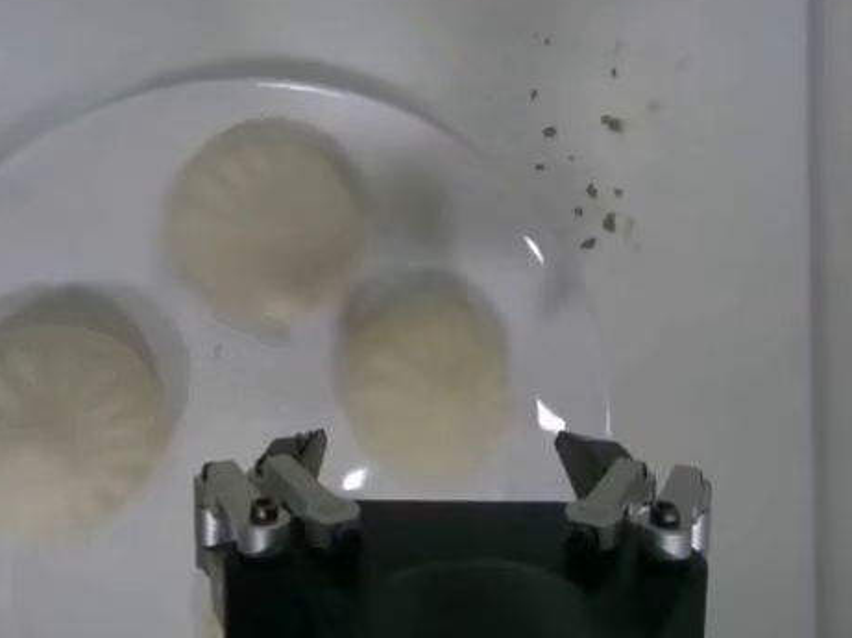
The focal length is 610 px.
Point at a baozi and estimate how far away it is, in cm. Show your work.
Location: (422, 365)
Edge pixels: (419, 270), (430, 477)
Size in the image = sqrt((430 - 419)^2 + (477 - 270)^2) = 207 px
Physical size ≈ 10.0 cm
Depth = focal length * physical size / size in the image = 610 * 10.0 / 207 = 29.5 cm
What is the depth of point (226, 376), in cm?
26.6
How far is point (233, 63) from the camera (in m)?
0.279
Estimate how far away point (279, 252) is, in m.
0.273
